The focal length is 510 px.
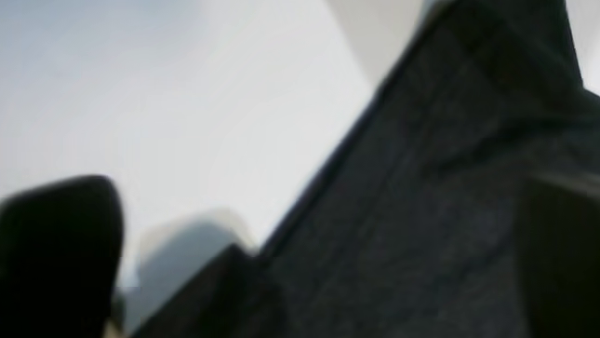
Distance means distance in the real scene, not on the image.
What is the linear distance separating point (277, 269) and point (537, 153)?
148mm

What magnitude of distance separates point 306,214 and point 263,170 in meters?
0.023

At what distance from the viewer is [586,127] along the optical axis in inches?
10.37

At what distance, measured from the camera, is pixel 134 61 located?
191 mm

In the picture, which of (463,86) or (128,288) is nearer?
(128,288)

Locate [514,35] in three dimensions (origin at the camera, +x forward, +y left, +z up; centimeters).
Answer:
(25.5, -10.7, 6.5)

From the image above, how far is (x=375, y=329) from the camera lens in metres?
0.195

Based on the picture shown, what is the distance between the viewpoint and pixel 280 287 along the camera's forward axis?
7.30 inches

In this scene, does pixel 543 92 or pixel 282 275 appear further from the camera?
pixel 543 92

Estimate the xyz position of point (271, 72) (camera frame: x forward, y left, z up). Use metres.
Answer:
(0.209, 0.011, 0.038)

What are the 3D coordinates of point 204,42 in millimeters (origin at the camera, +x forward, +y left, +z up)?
(203, 36, 47)

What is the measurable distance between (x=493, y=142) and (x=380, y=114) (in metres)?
0.061

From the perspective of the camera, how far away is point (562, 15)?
27.6 centimetres

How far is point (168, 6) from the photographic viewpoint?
0.663ft

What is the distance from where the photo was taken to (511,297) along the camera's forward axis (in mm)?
224

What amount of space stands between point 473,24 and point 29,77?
0.191 metres

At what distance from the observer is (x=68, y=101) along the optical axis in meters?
0.179

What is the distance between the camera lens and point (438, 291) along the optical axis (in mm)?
210

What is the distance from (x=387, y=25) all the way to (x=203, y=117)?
0.098 metres

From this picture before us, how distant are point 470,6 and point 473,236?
112 millimetres
